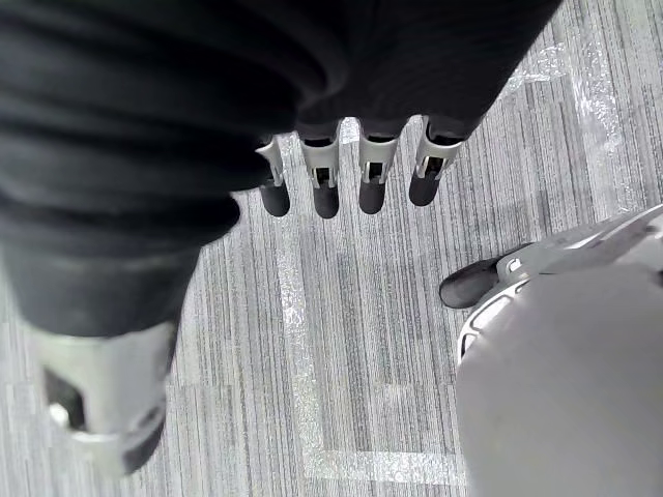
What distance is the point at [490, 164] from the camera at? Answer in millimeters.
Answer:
Depth: 539 mm.
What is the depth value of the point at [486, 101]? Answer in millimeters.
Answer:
It's about 78 mm away.
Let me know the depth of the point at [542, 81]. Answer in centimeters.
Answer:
Depth: 51.9 cm.
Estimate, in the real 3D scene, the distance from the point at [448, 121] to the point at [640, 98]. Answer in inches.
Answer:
Estimated: 25.3 in.
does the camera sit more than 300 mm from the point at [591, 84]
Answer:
yep
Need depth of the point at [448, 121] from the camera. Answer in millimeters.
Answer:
Around 92 mm.
